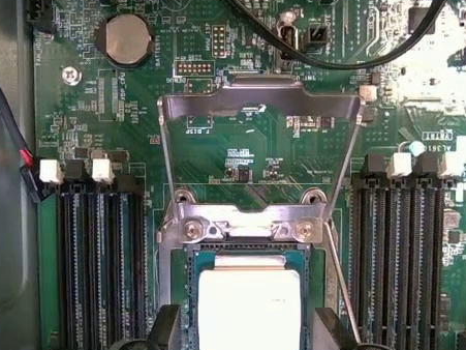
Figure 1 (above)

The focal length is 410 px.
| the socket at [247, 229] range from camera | 168 millimetres. |
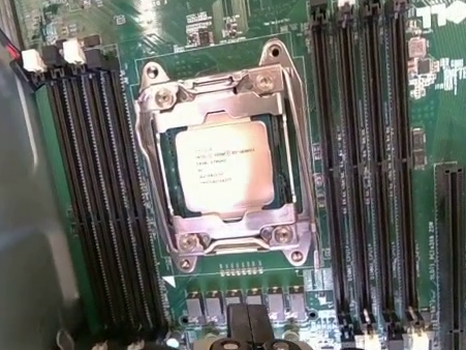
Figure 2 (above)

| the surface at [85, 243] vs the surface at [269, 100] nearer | The surface at [269, 100]. |
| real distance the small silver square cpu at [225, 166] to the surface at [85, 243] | 87 millimetres. |
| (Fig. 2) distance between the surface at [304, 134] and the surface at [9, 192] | 135 millimetres. |
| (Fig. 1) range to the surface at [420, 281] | 173 millimetres. |
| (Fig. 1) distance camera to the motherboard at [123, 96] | 174 millimetres. |
